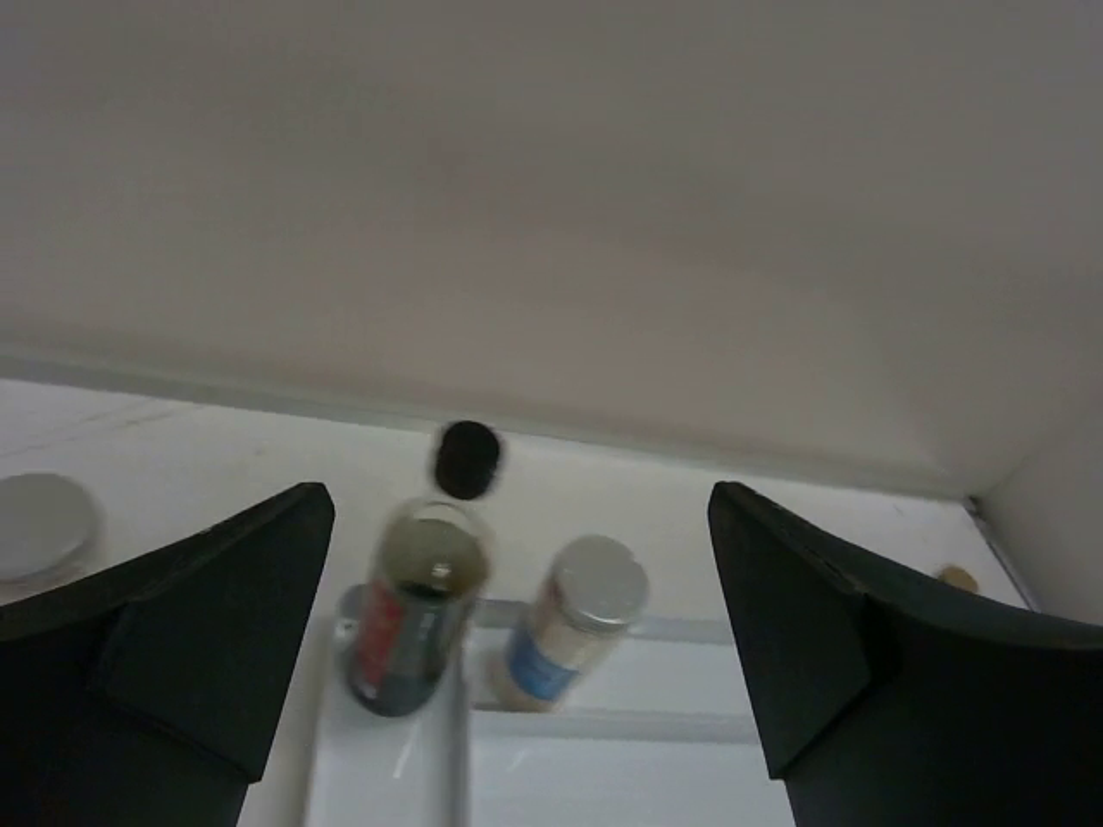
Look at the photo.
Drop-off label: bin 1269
Estimate the distance from the camera to the thing at (566, 624).
=> It's 15.2 in away.
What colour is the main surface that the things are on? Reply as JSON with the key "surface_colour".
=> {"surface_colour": "white"}
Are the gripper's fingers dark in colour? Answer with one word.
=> Yes
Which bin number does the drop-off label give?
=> Bin 1269
Quick check: the thing at (566, 624) wider than 1 in? (yes/no)
=> yes
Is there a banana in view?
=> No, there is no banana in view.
